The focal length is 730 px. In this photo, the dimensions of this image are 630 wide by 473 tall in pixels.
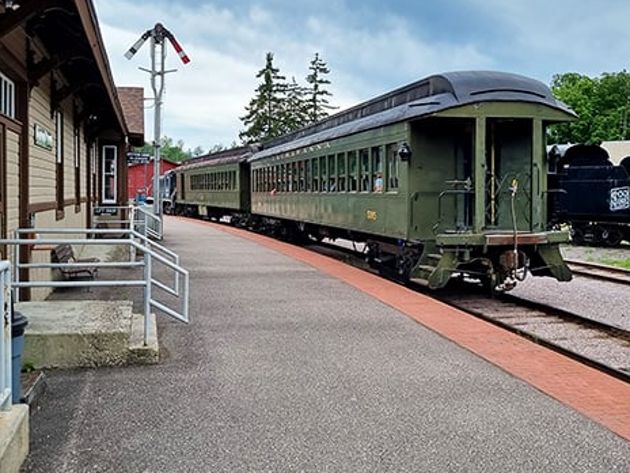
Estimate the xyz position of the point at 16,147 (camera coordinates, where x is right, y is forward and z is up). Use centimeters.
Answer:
(-346, 856, 104)

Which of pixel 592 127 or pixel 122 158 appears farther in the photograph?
pixel 592 127

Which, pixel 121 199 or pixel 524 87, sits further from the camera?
pixel 121 199

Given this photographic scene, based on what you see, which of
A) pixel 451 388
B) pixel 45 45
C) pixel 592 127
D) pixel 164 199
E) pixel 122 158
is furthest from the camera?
pixel 592 127

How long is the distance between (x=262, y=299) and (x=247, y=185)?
18.5 metres

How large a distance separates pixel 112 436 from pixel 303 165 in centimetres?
1339

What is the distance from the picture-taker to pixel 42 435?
15.5ft

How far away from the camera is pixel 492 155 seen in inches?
425

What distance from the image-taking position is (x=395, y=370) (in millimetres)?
6428

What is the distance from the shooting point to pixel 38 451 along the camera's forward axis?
14.6 feet

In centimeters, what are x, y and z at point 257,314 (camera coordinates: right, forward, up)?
(-72, 917, -97)

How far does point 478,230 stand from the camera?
1039 centimetres

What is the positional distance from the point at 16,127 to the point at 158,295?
3799 millimetres

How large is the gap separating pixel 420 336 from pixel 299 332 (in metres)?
1.33

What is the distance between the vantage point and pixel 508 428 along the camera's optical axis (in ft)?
16.1

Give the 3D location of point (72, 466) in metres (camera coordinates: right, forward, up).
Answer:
(-1.38, 4.25, -1.31)

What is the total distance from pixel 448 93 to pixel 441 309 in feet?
10.8

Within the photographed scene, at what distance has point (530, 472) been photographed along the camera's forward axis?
4.17 m

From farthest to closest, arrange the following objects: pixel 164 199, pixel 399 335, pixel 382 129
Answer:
pixel 164 199 → pixel 382 129 → pixel 399 335

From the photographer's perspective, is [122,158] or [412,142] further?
[122,158]

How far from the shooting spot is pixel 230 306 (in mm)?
9774

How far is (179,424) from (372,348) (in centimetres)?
272

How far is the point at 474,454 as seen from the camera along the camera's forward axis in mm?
4439
